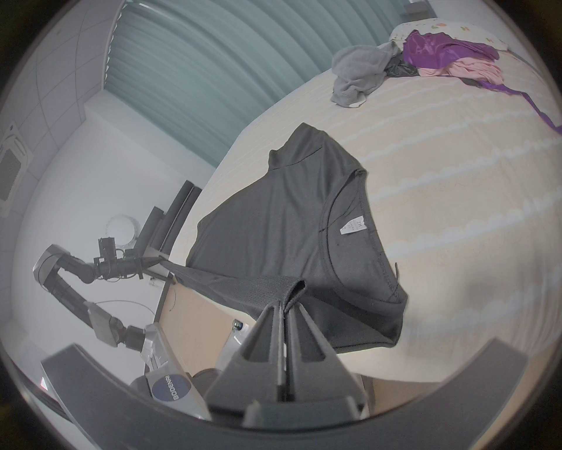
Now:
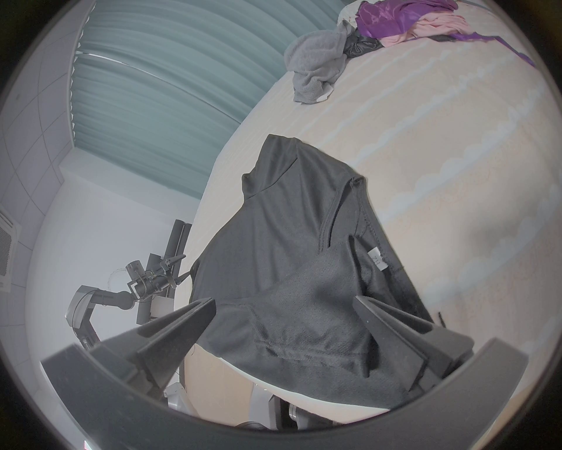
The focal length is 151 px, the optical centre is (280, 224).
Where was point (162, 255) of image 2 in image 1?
[165, 210]
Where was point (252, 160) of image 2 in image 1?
[282, 140]
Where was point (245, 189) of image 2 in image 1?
[270, 162]
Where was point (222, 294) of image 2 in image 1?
[228, 244]
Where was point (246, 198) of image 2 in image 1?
[270, 169]
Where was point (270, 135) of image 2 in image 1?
[303, 123]
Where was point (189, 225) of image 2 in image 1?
[198, 188]
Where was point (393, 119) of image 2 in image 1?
[401, 137]
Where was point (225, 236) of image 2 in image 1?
[242, 198]
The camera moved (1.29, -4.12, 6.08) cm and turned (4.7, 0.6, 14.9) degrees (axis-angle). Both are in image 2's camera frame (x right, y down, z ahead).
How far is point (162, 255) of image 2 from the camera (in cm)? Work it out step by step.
Match in image 1: (165, 210)
Lens distortion: too large to triangulate
Estimated depth ≈ 187.7 cm
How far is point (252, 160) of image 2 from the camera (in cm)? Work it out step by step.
Match in image 1: (282, 140)
Lens distortion: too large to triangulate
Estimated depth ≈ 43.4 cm
